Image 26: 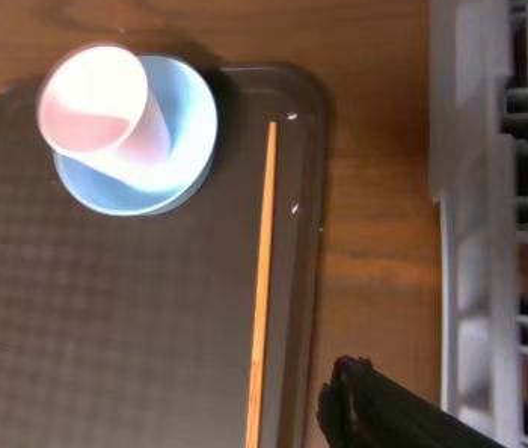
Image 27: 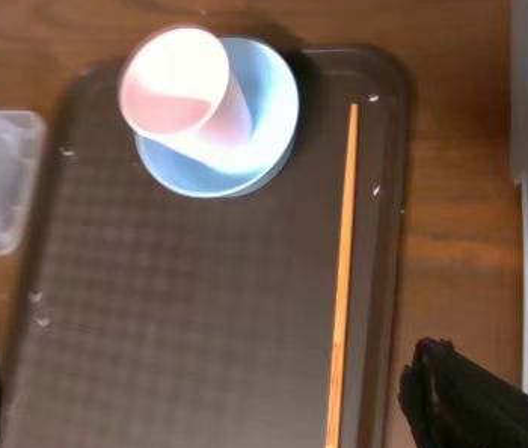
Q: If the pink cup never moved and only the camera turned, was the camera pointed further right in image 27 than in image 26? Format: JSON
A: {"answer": "no"}
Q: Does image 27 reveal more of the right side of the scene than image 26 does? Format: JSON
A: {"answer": "no"}
